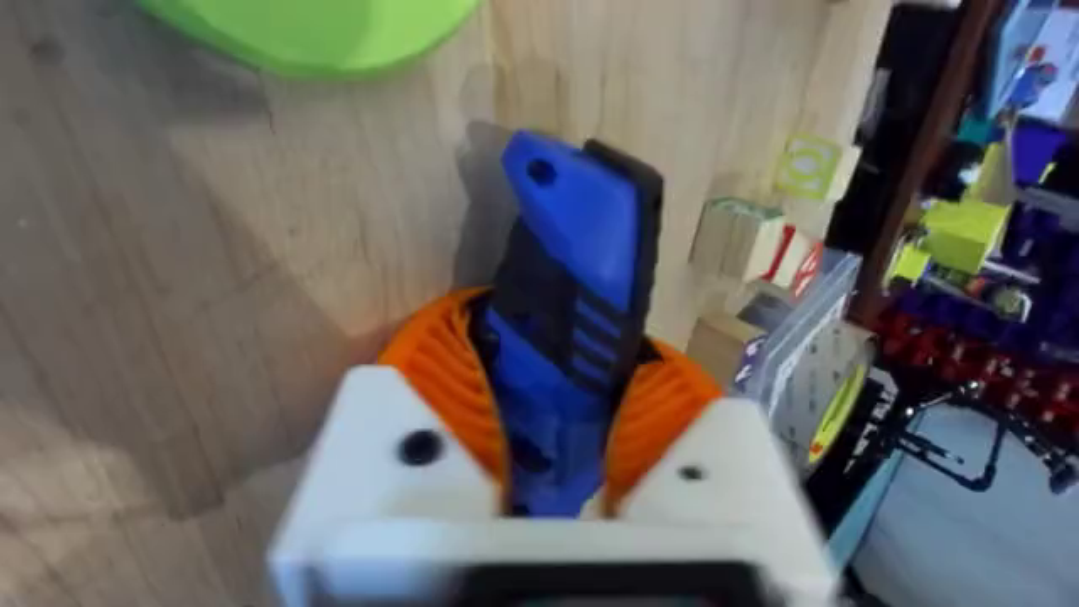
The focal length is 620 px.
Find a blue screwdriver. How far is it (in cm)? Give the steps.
Pixel: (565, 321)
Edges: (478, 315), (642, 341)
Span in the image = sqrt((642 - 478)^2 + (341 - 315)^2) = 166 px
Actual span: about 4.7 cm
Distance from the camera = focal length * actual span / span in the image = 620 * 4.7 / 166 = 17.6 cm
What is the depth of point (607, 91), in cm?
20.3
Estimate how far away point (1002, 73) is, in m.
1.06
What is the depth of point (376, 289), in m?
0.17
